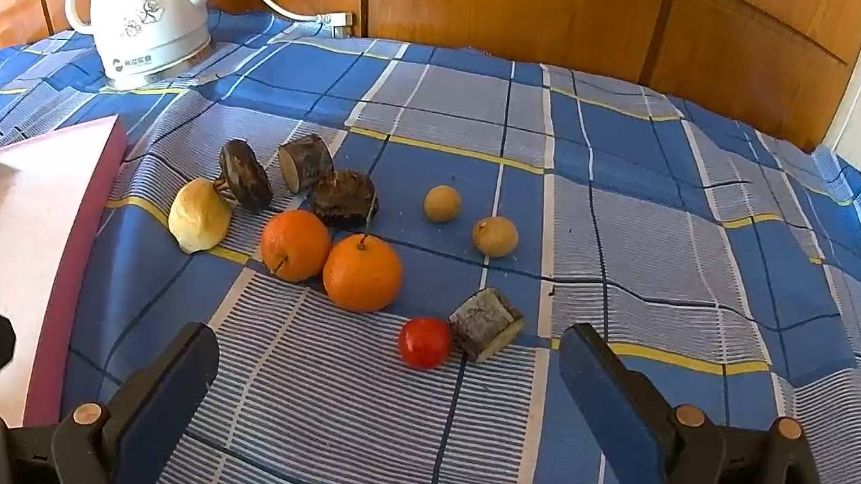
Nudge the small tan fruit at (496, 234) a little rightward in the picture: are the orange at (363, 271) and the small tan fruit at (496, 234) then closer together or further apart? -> further apart
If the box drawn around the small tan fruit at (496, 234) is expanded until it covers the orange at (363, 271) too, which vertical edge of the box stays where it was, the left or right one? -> right
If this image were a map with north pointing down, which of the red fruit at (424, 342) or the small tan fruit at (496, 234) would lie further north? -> the red fruit
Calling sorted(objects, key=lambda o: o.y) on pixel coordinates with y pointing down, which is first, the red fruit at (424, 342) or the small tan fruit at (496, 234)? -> the small tan fruit
